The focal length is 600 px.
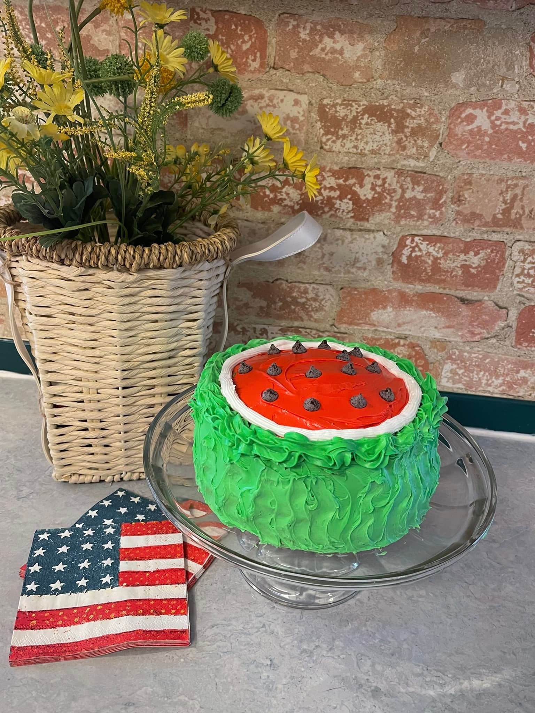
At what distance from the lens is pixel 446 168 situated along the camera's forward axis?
1.03 meters

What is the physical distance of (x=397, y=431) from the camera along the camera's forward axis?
68 cm

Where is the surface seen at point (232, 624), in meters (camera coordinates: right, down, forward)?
(-0.05, 0.36, 0.79)

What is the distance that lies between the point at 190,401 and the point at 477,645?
49 centimetres

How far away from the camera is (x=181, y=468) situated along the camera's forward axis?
2.69 ft

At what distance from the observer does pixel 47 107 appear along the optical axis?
68 centimetres

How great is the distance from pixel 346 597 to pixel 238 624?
0.52ft

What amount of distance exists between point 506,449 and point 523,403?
10 centimetres

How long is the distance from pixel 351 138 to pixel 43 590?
850 millimetres

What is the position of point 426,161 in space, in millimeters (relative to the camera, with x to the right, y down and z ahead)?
(273, -337, 1028)

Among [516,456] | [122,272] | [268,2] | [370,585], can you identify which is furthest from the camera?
[516,456]

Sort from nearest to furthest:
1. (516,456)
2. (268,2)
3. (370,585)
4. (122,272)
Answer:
(370,585) < (122,272) < (268,2) < (516,456)

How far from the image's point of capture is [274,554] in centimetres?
78

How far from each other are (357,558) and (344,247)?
1.93 ft

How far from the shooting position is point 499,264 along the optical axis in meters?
1.08

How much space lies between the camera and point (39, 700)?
68 centimetres

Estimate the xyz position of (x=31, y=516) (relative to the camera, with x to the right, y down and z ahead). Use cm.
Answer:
(-37, 25, 93)

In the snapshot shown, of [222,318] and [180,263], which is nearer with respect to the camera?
[180,263]

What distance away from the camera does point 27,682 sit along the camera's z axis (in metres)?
0.69

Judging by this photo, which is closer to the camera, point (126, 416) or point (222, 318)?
point (126, 416)

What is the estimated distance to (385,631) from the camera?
31.3 inches

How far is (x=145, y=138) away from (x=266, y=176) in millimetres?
225

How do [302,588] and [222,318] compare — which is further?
[222,318]
